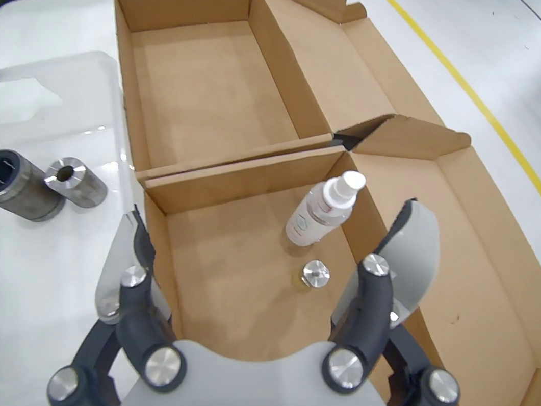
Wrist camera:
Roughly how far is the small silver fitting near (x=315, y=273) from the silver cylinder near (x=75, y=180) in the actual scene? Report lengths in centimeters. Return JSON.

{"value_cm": 25.4}

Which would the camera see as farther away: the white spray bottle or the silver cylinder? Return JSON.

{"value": "silver cylinder"}

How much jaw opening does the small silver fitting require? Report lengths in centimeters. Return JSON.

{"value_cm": 2.6}

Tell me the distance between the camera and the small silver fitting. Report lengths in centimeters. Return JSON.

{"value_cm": 23.2}

